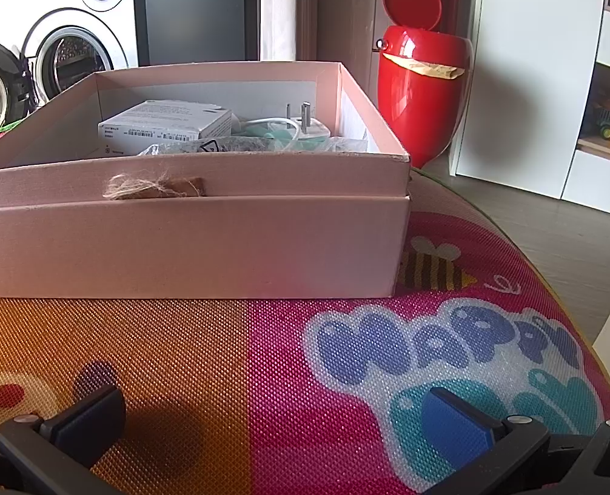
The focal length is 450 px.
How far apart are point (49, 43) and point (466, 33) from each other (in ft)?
4.818

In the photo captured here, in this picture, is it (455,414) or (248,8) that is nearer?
(455,414)

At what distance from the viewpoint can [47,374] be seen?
0.157 m

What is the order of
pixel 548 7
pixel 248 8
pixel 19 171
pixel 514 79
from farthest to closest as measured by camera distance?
1. pixel 514 79
2. pixel 548 7
3. pixel 248 8
4. pixel 19 171

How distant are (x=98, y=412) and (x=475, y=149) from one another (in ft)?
5.500

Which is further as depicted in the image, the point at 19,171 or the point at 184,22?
the point at 184,22

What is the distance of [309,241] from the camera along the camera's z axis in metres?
0.185

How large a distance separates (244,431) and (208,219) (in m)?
0.082

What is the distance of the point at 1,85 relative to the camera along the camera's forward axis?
127.2 cm

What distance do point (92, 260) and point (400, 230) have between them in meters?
0.132

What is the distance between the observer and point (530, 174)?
1549mm

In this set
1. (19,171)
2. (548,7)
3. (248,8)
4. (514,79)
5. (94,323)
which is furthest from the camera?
(514,79)

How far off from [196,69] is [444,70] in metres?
0.909

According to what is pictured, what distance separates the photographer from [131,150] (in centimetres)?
25.6

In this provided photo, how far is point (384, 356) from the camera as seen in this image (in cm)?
17.4

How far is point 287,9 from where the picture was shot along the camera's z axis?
1.064m

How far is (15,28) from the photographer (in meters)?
1.250

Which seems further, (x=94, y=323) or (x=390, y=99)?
(x=390, y=99)

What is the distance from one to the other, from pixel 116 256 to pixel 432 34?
1.097 m

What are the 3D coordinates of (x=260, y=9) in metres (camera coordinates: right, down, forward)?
(-0.108, -0.638, 1.087)

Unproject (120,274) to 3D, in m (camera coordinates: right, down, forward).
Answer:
(-0.081, 0.011, 0.188)

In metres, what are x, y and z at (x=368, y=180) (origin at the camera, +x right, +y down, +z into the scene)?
(0.025, -0.026, 0.173)

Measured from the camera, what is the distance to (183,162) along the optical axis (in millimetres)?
164
